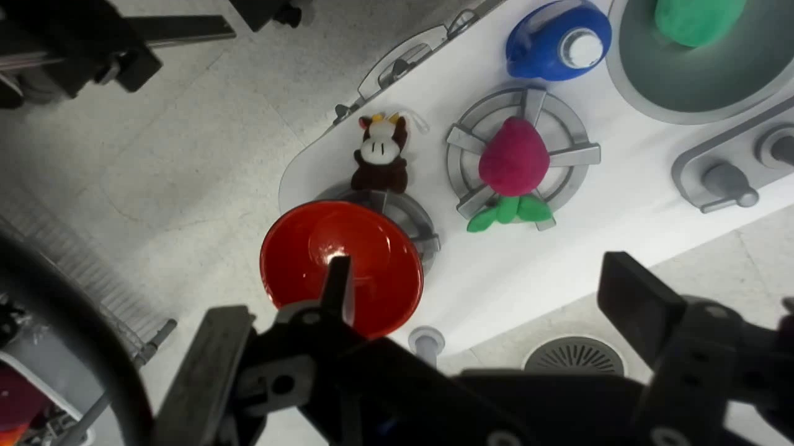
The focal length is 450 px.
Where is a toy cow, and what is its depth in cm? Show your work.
Location: (381, 172)
Opposite edges: (378, 189), (384, 116)
Apparent size = sqrt((384 - 378)**2 + (189 - 116)**2) = 73 px
True size ~ 6.9 cm
Distance = focal length * true size / apparent size = 450 * 6.9 / 73 = 42.5 cm
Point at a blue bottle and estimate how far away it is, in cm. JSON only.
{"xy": [561, 38], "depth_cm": 29.1}
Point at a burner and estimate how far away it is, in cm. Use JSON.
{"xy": [522, 103], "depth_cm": 40.6}
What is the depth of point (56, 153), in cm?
104.4
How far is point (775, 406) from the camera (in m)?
0.113
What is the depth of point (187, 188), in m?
1.037
